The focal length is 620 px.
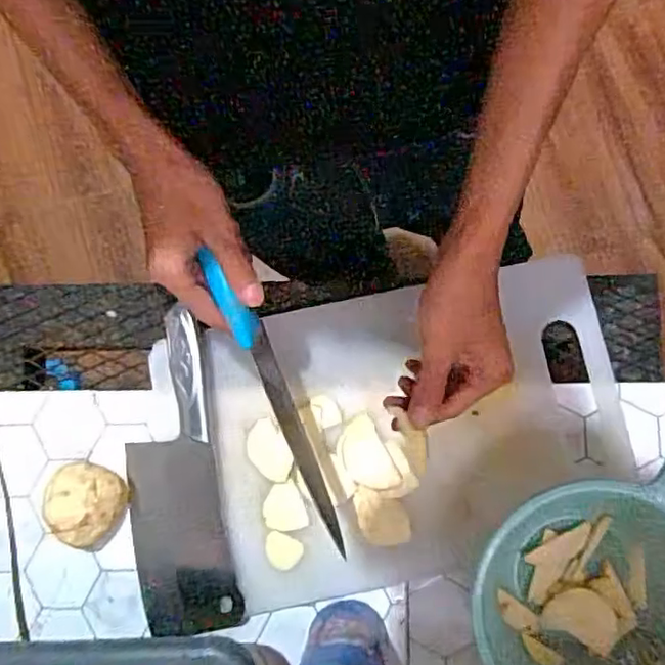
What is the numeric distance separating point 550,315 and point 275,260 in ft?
0.818

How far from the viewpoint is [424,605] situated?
0.526 meters

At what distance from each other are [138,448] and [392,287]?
0.266m

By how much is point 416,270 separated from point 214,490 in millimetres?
261

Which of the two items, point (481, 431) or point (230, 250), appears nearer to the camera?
point (230, 250)

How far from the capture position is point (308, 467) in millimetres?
447

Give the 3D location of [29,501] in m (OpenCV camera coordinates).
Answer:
(-0.261, 0.148, 0.567)

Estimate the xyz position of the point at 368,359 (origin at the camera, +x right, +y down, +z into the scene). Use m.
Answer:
(0.034, 0.025, 0.560)

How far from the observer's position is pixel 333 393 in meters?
0.555

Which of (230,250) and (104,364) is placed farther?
(104,364)

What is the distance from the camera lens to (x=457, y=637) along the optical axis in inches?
20.19

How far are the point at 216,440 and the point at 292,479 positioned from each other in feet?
0.241

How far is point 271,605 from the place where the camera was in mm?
531

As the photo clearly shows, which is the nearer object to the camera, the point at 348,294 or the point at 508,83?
the point at 508,83

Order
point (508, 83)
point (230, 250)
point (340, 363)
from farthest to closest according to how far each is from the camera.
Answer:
point (340, 363), point (230, 250), point (508, 83)

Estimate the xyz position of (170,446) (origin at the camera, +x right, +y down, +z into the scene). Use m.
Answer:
(-0.139, 0.100, 0.558)

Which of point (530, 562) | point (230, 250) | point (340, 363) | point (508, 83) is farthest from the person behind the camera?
point (340, 363)

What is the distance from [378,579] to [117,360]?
30.5cm

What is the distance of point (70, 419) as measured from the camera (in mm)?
578

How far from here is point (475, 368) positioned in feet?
1.343

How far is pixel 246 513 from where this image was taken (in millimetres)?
542

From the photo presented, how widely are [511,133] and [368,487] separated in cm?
31.0

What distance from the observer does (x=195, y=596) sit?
53.6 centimetres
